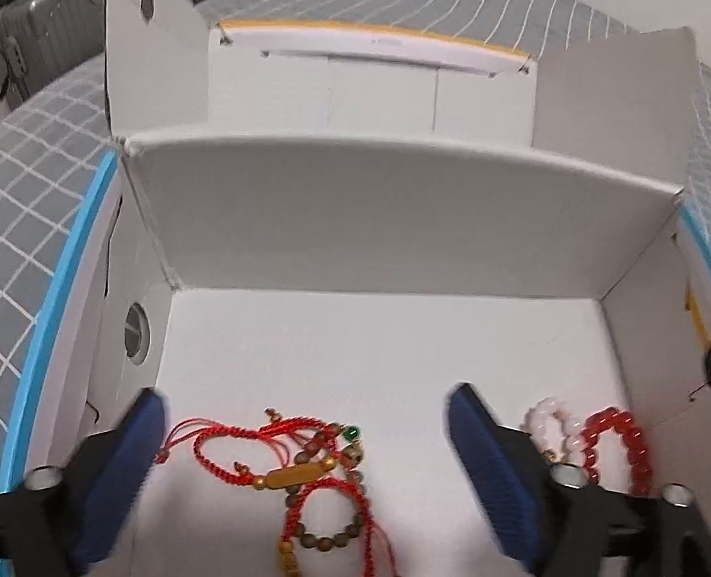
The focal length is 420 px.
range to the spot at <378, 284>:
27.3 cm.
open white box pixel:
<378, 221>
